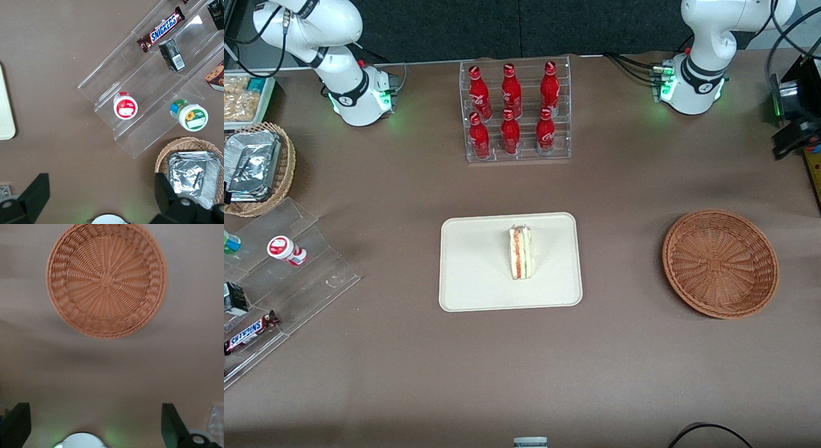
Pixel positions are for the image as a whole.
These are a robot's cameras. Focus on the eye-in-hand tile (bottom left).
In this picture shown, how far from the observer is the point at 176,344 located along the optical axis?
2.108ft

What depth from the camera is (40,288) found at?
0.611m

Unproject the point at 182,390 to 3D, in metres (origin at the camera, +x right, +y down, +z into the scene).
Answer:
(0.218, 0.167, 0.684)

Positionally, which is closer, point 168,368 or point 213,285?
point 213,285

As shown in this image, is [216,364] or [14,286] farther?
[216,364]

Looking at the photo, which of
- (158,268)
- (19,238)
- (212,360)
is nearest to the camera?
(158,268)

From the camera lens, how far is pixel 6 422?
4.81 inches

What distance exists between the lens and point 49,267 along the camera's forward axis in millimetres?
542

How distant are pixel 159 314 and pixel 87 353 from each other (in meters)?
0.235

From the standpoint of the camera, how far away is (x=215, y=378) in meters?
0.668

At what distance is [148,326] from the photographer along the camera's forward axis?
0.630 metres

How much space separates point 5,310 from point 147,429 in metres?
0.574

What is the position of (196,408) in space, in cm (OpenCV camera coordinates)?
(26.6, 22.9, 70.1)

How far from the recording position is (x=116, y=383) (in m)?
0.685

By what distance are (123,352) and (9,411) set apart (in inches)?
16.83

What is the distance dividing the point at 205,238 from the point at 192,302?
164mm

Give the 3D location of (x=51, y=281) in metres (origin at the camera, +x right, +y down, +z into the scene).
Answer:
(-0.151, -0.135, 0.558)

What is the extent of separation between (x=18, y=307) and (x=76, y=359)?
0.721 ft

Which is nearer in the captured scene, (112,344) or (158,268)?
(158,268)

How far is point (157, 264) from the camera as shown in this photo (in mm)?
536

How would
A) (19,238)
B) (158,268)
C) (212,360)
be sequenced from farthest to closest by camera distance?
1. (212,360)
2. (19,238)
3. (158,268)

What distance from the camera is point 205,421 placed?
713 millimetres

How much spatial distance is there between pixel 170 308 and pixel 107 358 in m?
0.230
